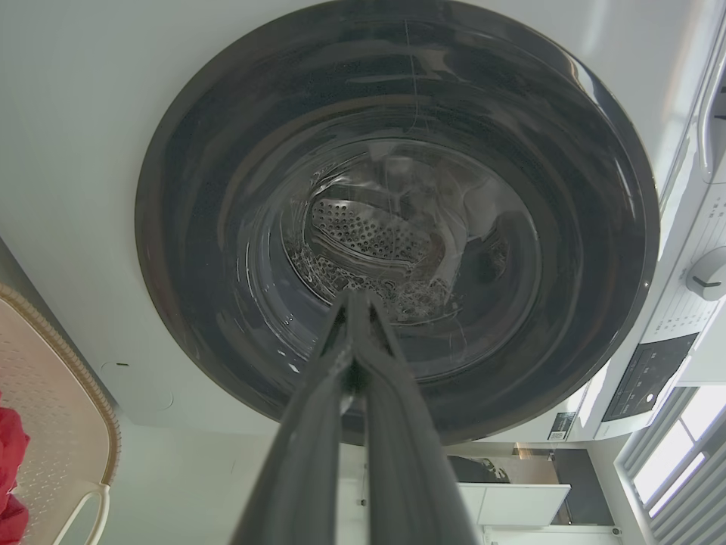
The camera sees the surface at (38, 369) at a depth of 0.358 m.
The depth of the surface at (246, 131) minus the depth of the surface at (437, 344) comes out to -0.165 m.
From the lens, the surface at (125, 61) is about 0.263 m away.
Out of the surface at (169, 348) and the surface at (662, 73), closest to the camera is the surface at (662, 73).
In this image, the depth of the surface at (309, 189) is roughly 0.347 m.
